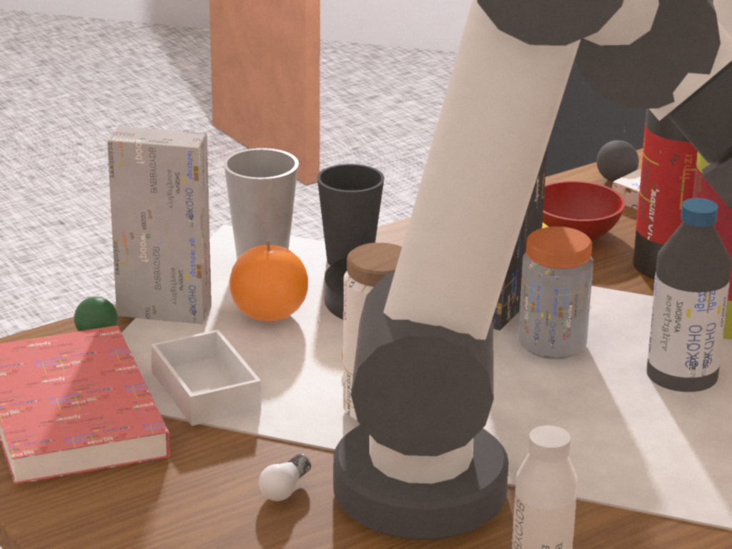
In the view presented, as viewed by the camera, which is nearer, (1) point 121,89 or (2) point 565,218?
(2) point 565,218

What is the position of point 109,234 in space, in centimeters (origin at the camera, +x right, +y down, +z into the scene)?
(-52.7, -8.3, 387.3)

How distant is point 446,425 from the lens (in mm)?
1419

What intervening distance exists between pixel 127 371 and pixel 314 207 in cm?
238.2

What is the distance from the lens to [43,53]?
15.682 ft

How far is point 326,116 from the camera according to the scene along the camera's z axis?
4.44m

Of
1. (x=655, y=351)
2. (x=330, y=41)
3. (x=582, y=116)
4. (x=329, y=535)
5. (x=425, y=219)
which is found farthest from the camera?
(x=330, y=41)

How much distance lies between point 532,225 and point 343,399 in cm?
27.6

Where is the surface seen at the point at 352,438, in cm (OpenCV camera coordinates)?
(-1.1, 13.2, 152.0)

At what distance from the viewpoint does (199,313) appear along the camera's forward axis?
175.1 cm

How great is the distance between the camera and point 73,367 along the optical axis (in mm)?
1634

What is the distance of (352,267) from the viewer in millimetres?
1544

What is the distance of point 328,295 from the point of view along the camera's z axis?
1778 millimetres

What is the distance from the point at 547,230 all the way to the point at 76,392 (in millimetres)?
443

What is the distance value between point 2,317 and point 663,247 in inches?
84.30

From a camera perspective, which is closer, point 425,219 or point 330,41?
point 425,219

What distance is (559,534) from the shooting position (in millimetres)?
1389
